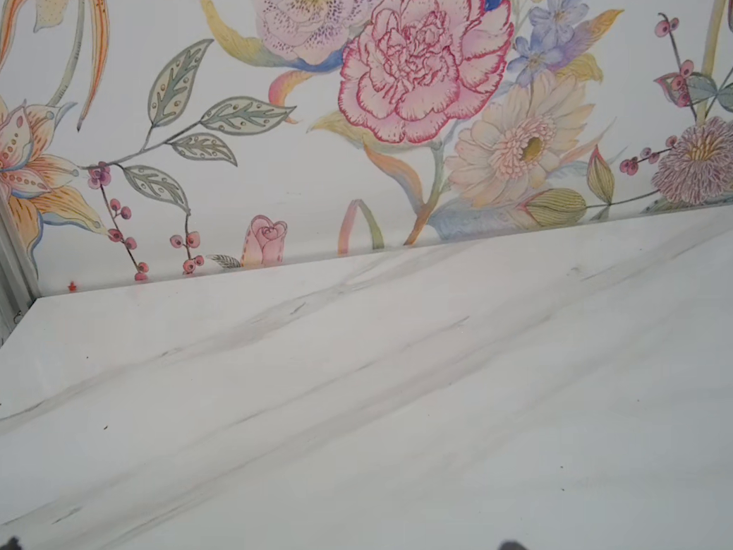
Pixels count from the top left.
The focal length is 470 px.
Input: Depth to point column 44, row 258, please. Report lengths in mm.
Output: 463mm
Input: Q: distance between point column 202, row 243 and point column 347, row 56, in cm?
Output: 22.5cm
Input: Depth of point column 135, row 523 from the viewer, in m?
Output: 0.229m
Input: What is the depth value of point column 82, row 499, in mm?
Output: 238mm
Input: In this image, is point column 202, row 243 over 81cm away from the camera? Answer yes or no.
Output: no
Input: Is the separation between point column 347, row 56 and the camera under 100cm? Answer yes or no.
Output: yes
